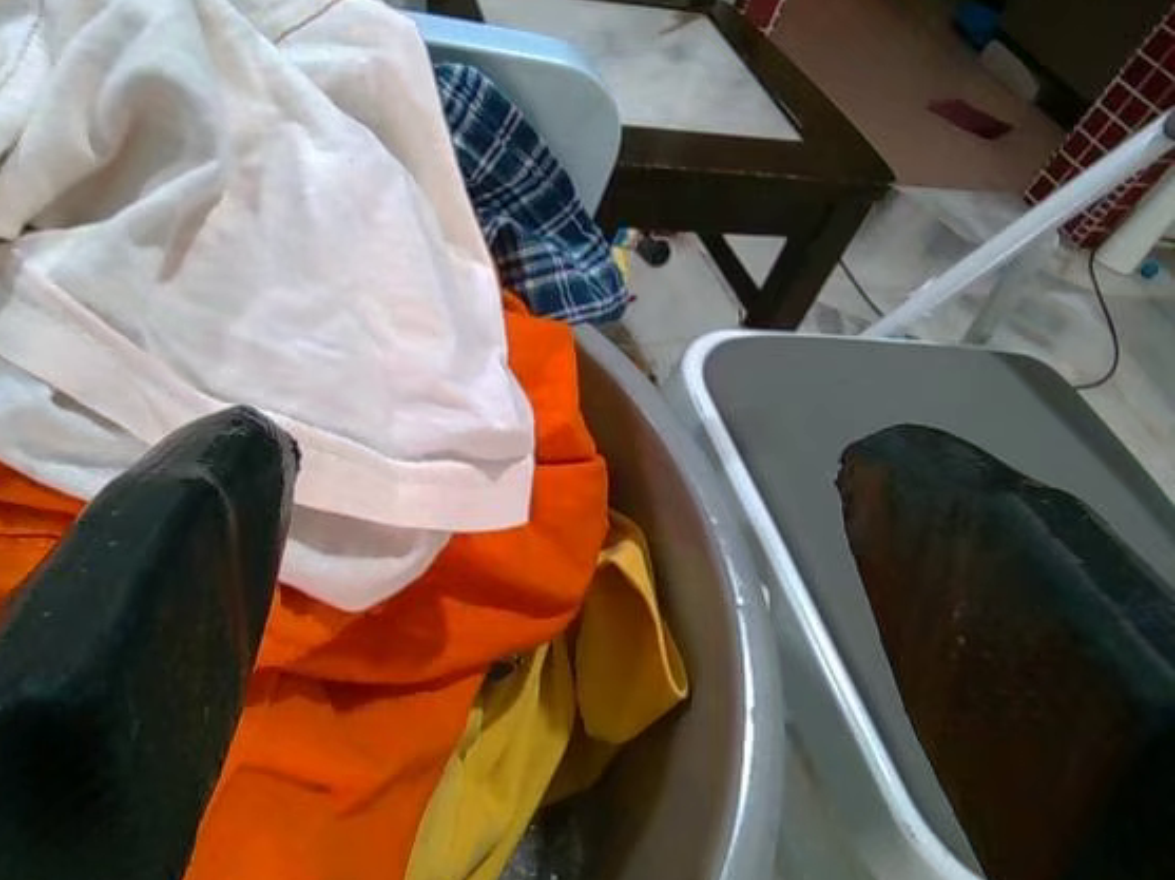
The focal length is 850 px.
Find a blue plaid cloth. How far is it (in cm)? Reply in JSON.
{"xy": [553, 258], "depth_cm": 31.8}
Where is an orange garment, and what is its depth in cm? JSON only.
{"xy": [361, 699], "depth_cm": 20.5}
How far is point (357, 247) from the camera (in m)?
0.180
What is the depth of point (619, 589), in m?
0.280
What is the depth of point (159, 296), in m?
0.150
